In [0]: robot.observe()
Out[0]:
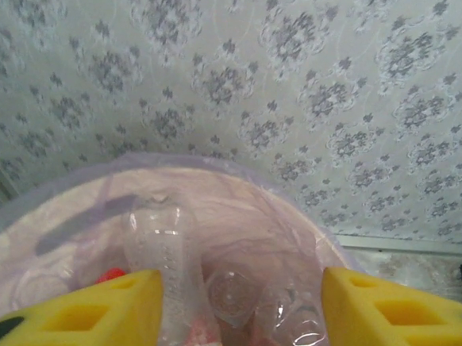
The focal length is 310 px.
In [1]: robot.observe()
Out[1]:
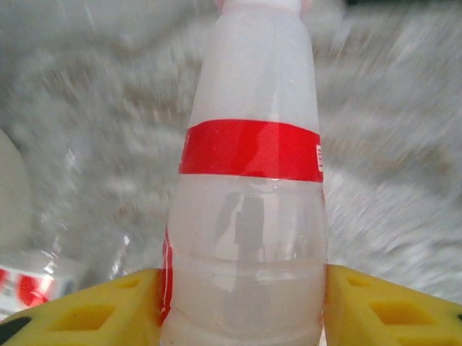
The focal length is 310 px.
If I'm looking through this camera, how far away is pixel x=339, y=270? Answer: 85 mm
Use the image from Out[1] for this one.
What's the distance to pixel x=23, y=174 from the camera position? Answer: 292 mm
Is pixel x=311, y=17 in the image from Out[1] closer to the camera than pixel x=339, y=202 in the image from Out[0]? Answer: yep
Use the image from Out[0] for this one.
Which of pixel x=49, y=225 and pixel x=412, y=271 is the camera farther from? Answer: pixel x=412, y=271
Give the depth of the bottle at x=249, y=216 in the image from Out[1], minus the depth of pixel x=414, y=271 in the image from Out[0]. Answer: -478 mm
